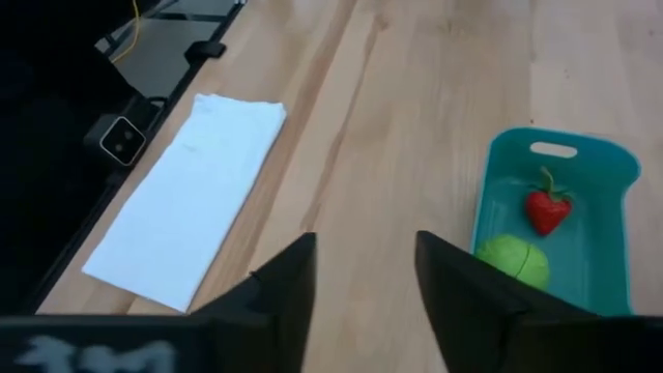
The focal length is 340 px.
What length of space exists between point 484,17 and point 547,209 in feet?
0.994

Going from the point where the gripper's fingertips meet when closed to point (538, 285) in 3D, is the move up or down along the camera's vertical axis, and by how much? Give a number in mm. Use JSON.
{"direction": "down", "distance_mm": 49}

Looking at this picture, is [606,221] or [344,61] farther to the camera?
[344,61]

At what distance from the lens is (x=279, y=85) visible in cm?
42.5

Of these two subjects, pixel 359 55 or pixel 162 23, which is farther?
pixel 162 23

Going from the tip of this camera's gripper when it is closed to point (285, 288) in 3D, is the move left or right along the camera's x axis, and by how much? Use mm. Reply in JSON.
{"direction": "left", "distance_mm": 20}

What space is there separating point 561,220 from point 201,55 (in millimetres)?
483

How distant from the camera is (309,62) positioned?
44.0 cm

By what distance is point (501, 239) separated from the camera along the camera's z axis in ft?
0.815

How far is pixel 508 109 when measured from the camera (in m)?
0.355

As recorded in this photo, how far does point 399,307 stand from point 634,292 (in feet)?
0.574

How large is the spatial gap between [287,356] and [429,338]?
217 mm

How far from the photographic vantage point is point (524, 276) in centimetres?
22.9

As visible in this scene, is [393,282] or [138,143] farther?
[138,143]

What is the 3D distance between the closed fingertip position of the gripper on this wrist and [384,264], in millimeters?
188

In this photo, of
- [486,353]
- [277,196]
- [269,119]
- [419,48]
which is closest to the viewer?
[486,353]

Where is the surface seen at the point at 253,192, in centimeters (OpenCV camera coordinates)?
(-8.3, 0.3, 34.6)

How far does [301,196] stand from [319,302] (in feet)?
0.345

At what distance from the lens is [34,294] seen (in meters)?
0.319

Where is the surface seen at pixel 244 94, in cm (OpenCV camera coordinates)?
(-11.3, -11.9, 42.5)

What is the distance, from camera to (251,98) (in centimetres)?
42.0

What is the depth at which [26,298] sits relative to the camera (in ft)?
1.043

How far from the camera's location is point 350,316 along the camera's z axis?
0.885ft

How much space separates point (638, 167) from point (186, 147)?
0.413m

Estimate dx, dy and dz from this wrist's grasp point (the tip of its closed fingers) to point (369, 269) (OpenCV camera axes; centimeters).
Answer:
(2.0, 5.1, 17.8)

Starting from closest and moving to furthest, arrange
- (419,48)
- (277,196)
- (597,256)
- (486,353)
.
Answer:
(486,353) → (597,256) → (277,196) → (419,48)

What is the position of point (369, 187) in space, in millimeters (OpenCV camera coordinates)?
(35, -2, 330)
